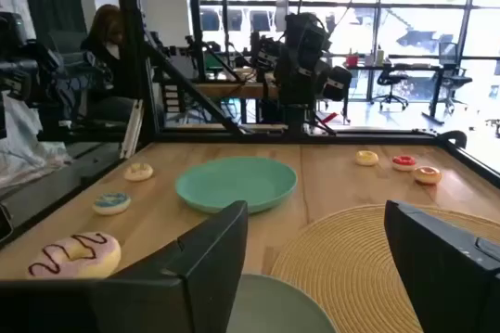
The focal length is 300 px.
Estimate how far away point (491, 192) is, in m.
0.526
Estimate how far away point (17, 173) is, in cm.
240.5
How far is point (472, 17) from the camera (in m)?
3.637
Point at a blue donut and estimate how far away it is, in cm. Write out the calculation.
Position in the image: (108, 199)
Opposite edges: (96, 200), (126, 200)
Span in the image = 126 - 96 = 30 px
Real span ≈ 4.3 cm
Distance = focal length × real span / span in the image = 300 × 4.3 / 30 = 43.0 cm
